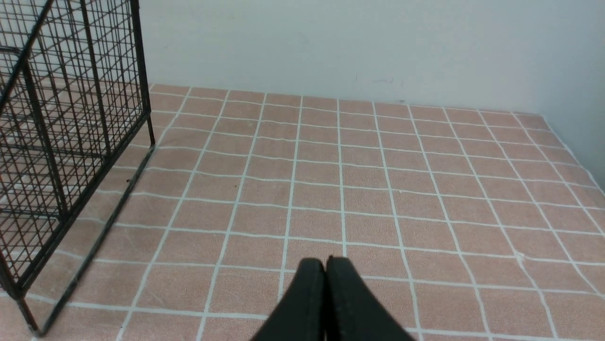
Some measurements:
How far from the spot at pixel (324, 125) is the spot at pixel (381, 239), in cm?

23.6

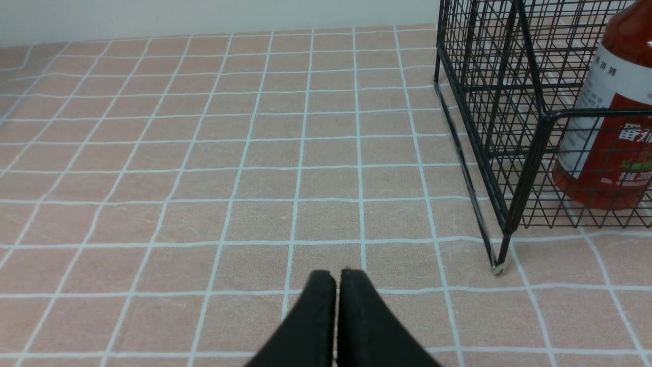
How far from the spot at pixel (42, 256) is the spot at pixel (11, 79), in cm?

28.5

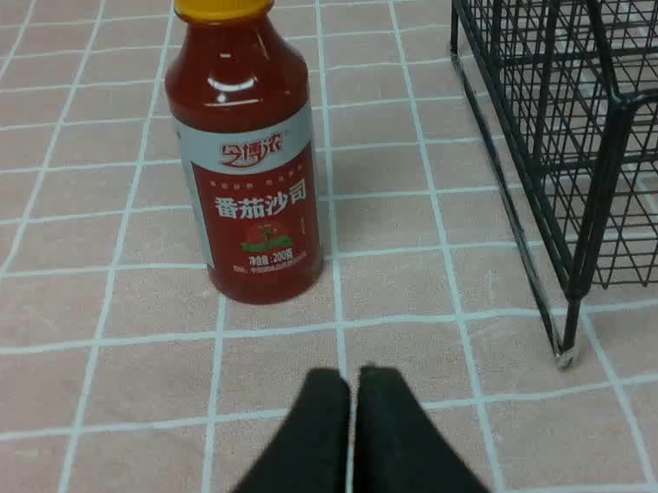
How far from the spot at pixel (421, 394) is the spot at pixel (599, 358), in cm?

6.8

